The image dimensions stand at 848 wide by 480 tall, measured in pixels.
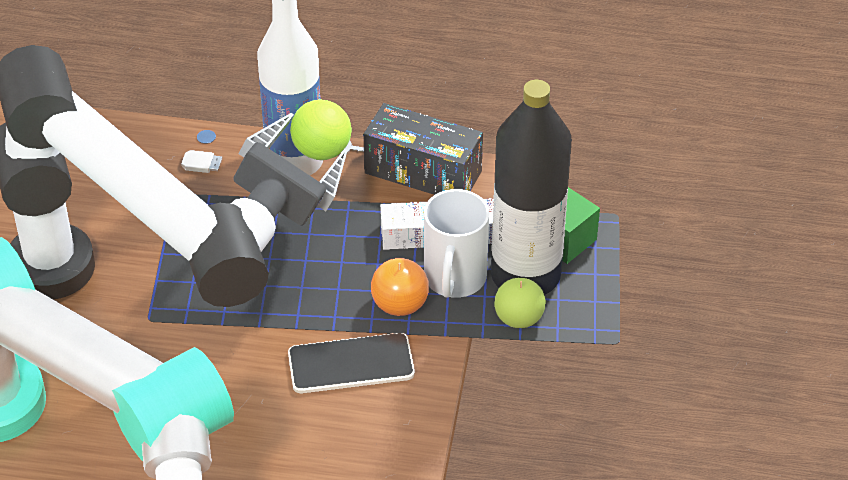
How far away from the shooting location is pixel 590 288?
7.885 feet

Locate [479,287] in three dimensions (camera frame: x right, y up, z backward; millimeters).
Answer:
(69, -59, -2399)

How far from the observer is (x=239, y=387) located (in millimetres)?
2297

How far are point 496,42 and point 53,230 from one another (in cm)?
171.3

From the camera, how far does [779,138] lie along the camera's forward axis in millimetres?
3708

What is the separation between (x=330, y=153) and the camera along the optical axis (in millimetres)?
2386

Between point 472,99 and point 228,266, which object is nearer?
point 228,266

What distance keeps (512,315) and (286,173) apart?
31.9 cm

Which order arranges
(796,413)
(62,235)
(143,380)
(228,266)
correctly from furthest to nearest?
1. (796,413)
2. (62,235)
3. (228,266)
4. (143,380)

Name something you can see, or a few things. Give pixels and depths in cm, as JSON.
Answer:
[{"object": "mug", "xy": [456, 242], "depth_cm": 231.9}, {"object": "bottle", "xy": [530, 191], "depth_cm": 225.4}]

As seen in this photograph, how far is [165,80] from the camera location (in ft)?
12.522

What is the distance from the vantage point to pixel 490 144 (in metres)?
3.695

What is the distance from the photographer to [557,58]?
3863 millimetres

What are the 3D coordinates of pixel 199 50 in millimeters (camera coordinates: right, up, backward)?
(-450, 380, -3877)

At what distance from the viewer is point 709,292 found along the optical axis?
3.440 metres

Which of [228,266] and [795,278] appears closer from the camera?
[228,266]

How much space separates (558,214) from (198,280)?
43.8cm

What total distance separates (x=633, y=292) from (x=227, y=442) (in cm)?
134.7
